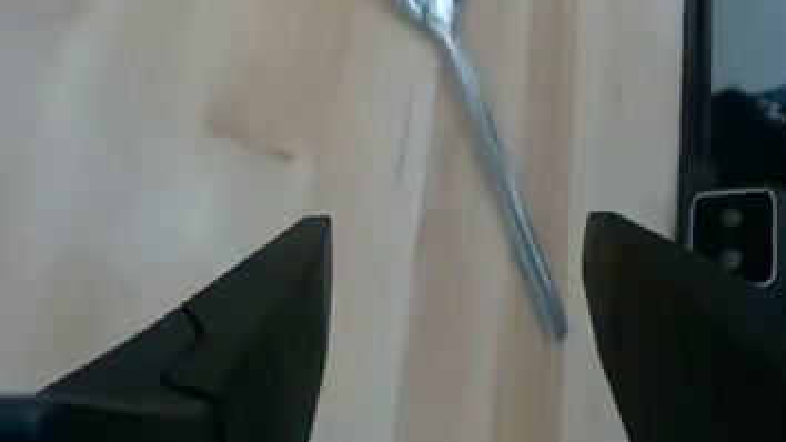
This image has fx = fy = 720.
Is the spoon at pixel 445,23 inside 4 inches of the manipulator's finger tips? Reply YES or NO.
NO.
